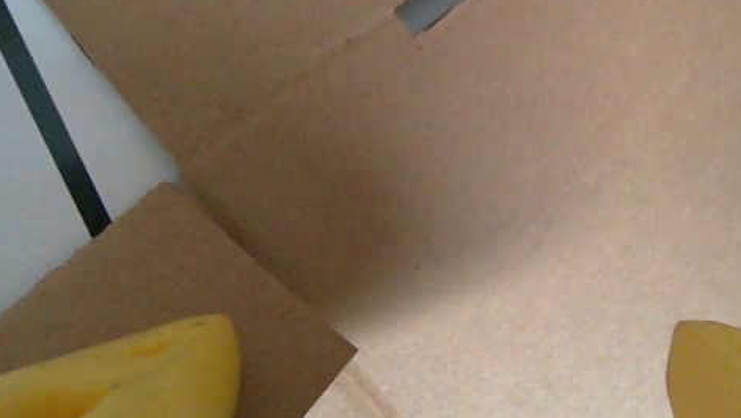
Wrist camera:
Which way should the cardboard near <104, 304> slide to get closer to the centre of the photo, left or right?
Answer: right
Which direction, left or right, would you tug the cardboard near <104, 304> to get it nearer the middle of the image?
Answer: right
